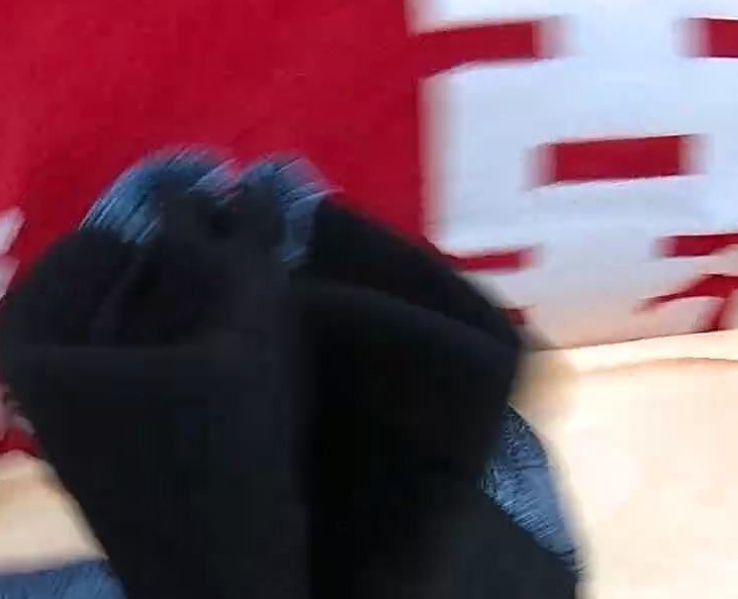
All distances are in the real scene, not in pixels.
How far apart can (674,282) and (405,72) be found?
0.170m

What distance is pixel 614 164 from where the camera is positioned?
0.267m

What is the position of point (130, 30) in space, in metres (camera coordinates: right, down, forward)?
(-0.102, -0.129, 0.252)

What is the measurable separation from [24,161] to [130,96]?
0.067 m

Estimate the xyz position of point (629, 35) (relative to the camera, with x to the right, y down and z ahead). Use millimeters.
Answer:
(112, -122, 240)

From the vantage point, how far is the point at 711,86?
24.6 centimetres

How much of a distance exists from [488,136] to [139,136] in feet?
0.507

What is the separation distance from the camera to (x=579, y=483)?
0.897ft

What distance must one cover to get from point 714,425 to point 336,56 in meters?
0.252

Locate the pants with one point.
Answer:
(258, 405)

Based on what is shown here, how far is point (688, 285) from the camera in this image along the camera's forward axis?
11.83 inches

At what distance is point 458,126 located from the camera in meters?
0.264

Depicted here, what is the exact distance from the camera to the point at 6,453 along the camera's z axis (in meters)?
0.349

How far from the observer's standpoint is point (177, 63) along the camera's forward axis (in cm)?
25.6

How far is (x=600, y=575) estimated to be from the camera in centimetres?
23.6
